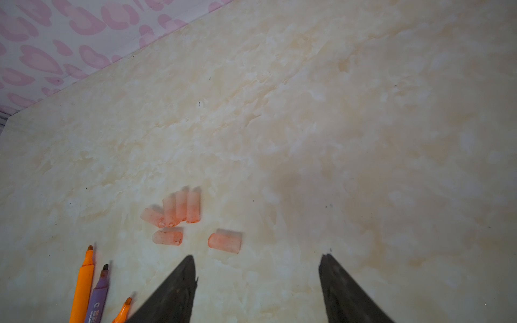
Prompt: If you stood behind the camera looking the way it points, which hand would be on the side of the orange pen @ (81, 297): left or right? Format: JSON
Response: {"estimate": "left"}

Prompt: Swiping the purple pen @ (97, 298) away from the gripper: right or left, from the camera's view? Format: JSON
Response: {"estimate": "left"}

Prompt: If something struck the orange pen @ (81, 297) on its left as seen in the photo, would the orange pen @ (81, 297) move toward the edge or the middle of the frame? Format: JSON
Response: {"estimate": "the middle"}

